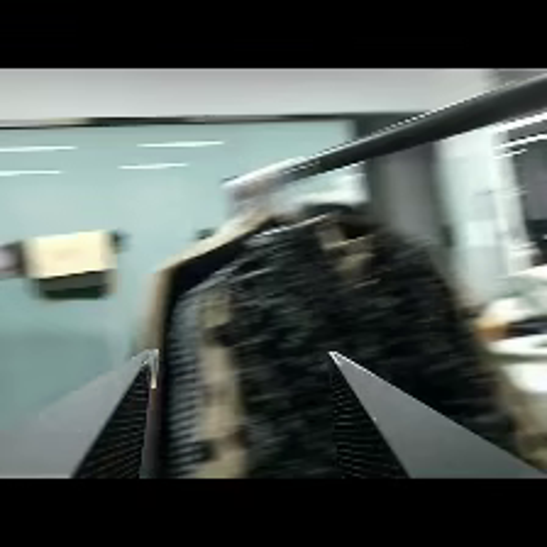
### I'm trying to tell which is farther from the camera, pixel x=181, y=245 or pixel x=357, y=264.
Pixel x=181, y=245

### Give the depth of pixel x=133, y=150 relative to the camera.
Roughly 13.8 ft

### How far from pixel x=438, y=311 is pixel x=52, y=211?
Roughly 12.1 ft

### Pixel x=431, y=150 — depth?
Roughly 16.7 ft

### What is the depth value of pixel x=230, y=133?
Roughly 14.6 ft

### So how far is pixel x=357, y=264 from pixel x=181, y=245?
Roughly 12.1 ft

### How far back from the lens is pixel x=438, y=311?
Roughly 2.4 ft

